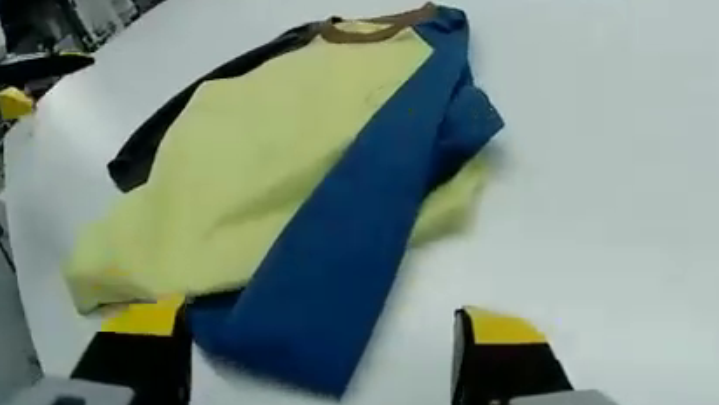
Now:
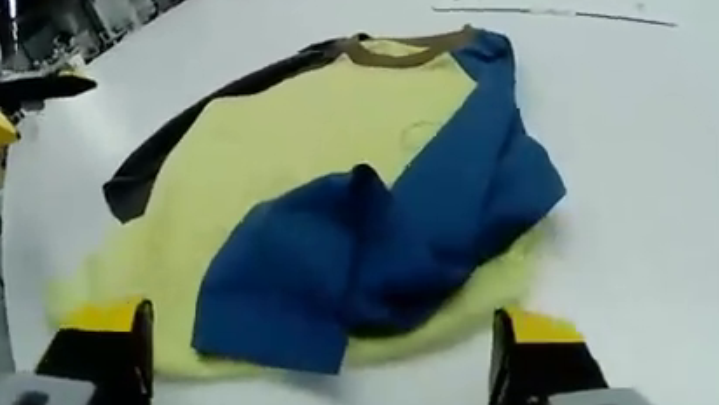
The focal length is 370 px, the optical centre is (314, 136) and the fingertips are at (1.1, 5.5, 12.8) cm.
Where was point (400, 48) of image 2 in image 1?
[368, 26]
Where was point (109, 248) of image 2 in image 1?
[113, 215]
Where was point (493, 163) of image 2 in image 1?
[442, 111]
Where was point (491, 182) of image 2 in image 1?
[440, 125]
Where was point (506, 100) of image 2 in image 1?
[459, 61]
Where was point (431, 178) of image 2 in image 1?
[390, 129]
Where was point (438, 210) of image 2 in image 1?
[395, 155]
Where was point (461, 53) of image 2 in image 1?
[422, 26]
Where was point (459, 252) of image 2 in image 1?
[413, 187]
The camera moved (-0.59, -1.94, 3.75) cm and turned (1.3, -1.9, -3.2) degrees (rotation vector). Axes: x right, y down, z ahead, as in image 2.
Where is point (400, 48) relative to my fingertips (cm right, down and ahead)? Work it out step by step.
Match in image 1: (368, 26)
Lens distortion: small
With the camera's turn undone = (368, 26) rotated by (-1.3, 1.9, 3.2) degrees = (386, 38)
Shift in x = 386 - 400 = -14 px
Pixels from centre = 386 - 314 = 72 px
Depth = (focal length * move right - pixels from centre * move ahead) / shift = (370 * (-0.59) - 72 * 3.75) / (-14) = (-218.3 - 270) / (-14) = -488.3 / (-14) = 34.9 cm
Right of the camera: about 8.4 cm
Down from the camera: about -8.7 cm
From the fingertips = (right, down, depth) - fingertips = (8.4, -8.7, 34.9) - (1.1, 5.5, 12.8) = (7.3, -14.2, 22.1) cm
If I closed now, would that point be between the fingertips? no
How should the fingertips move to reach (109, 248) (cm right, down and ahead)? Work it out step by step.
Match in image 1: (113, 215)
Lens distortion: too large to triangulate
Depth: about 21.0 cm
Right of the camera: about -13.6 cm
Down from the camera: about 7.5 cm
From the fingertips = (right, down, depth) - fingertips = (-13.6, 7.5, 21.0) - (1.1, 5.5, 12.8) = (-14.7, 2.0, 8.2) cm
If I closed now, would that point be between the fingertips? no
